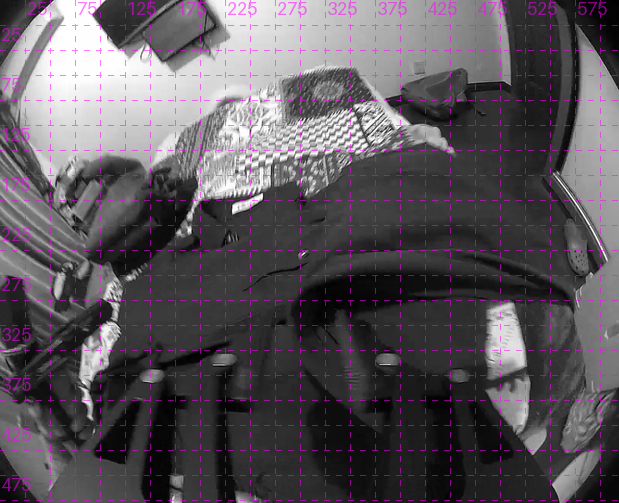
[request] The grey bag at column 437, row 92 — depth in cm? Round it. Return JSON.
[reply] {"value_cm": 96}
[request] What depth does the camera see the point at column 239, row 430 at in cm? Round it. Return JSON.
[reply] {"value_cm": 14}
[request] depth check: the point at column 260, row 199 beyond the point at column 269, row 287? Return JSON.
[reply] {"value": true}
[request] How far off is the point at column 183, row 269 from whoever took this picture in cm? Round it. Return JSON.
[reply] {"value_cm": 36}
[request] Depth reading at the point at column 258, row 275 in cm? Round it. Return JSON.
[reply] {"value_cm": 26}
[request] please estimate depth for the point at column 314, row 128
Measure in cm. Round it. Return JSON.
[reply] {"value_cm": 51}
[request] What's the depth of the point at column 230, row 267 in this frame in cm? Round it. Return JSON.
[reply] {"value_cm": 30}
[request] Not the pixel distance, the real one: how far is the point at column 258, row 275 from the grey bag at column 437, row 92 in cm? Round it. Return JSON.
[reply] {"value_cm": 145}
